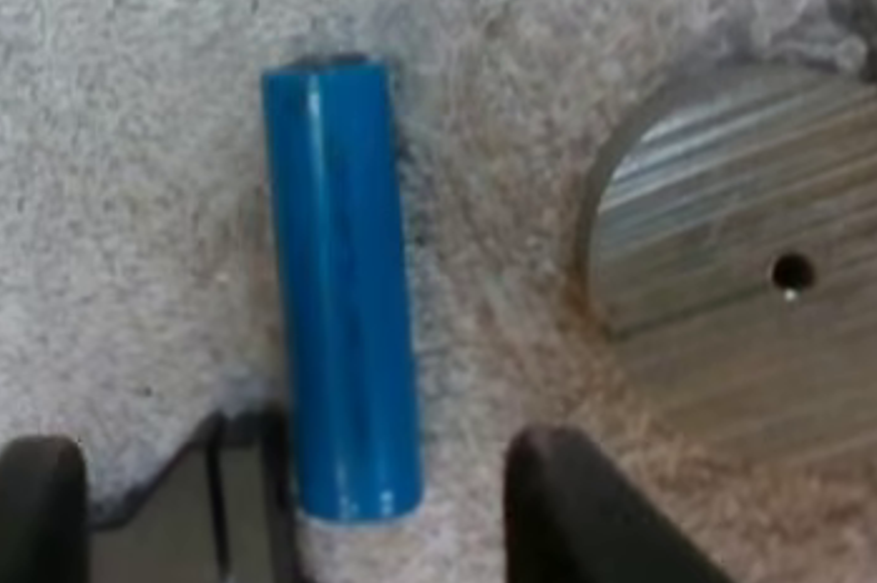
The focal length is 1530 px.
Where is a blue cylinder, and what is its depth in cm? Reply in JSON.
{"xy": [330, 119], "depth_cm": 21.0}
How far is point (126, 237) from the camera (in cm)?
23.4
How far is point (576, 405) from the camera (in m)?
0.222
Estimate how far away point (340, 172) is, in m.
0.210
